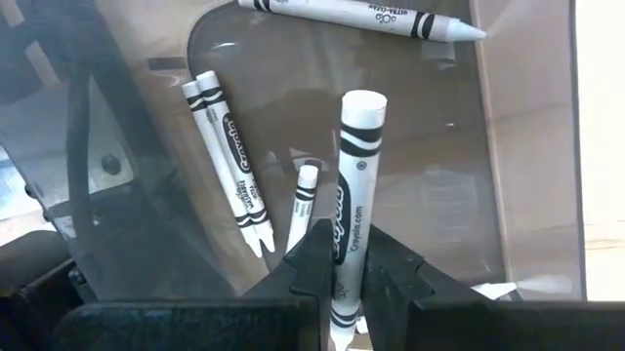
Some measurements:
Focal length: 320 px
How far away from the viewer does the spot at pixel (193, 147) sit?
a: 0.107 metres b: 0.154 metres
b
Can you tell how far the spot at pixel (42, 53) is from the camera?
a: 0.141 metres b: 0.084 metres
a
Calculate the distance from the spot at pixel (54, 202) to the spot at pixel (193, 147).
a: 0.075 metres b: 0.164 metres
a
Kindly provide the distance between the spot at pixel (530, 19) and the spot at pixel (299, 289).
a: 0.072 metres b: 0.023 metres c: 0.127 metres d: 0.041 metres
c
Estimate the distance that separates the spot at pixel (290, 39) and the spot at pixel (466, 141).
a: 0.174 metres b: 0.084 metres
b
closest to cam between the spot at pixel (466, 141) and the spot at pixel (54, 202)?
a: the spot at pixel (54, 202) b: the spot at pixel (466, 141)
b
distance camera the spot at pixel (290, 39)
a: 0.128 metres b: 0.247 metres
a
